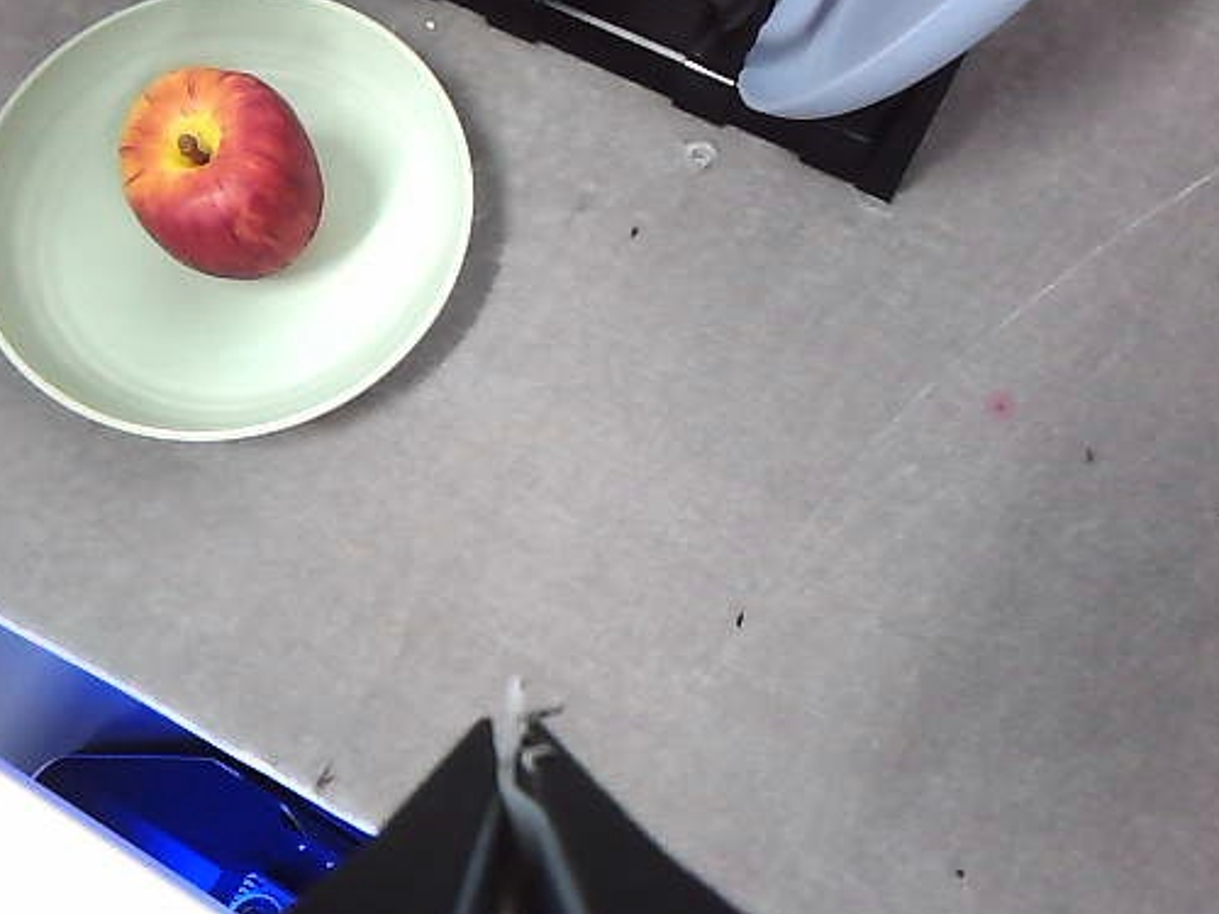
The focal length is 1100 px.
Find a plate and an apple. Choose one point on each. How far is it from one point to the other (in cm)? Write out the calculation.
Plate: at (147, 344), depth ≈ 43.8 cm
Apple: at (218, 166), depth ≈ 38.5 cm
Offset in the image plane ≈ 6.8 cm
Depth offset = 43.8 − 38.5 = 5.3 cm
Distance = √(offset in the image plane² + depth offset²) = √(6.8² + 5.3²) = 8.6 cm
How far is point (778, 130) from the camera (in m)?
0.453
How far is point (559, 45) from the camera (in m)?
0.475
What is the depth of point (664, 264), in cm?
44.9
